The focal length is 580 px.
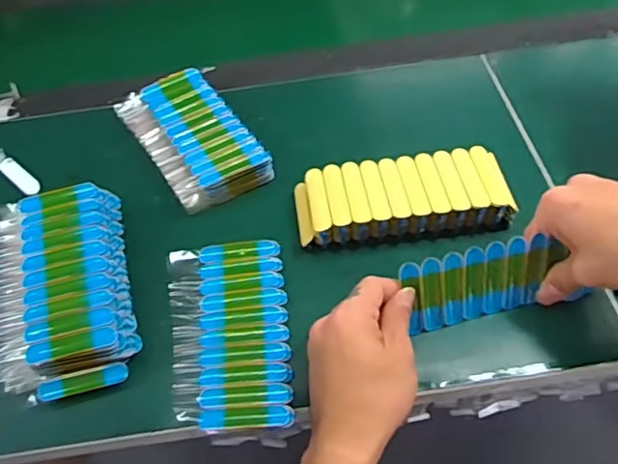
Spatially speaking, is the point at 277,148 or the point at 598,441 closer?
the point at 277,148

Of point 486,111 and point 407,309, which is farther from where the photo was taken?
point 486,111

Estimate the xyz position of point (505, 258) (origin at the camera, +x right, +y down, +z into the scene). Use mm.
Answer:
(137, 19, 415)

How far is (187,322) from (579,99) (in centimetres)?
42.8

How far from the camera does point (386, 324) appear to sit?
1.288 ft

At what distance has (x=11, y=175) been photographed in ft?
1.78

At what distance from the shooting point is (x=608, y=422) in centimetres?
114.7

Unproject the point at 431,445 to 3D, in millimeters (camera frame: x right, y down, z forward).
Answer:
(226, 396, 1096)

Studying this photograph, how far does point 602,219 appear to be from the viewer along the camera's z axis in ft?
1.21

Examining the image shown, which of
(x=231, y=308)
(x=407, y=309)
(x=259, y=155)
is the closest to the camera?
(x=407, y=309)

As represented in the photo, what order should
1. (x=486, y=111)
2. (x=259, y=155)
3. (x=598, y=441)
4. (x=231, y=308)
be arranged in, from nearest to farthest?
(x=231, y=308) < (x=259, y=155) < (x=486, y=111) < (x=598, y=441)

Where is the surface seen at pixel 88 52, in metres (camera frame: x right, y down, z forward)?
(-0.508, -0.412, 1.313)

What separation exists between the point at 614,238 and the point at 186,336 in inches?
11.69

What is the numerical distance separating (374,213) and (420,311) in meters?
0.09

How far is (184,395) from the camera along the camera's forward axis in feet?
1.34

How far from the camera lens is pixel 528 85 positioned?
596mm

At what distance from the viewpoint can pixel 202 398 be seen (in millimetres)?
406

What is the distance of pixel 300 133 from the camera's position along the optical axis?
558mm

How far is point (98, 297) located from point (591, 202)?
0.34 metres

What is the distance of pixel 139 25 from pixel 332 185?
1097 millimetres

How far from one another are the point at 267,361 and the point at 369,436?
0.10 metres

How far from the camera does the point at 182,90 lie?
1.883ft

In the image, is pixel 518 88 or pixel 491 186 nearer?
pixel 491 186
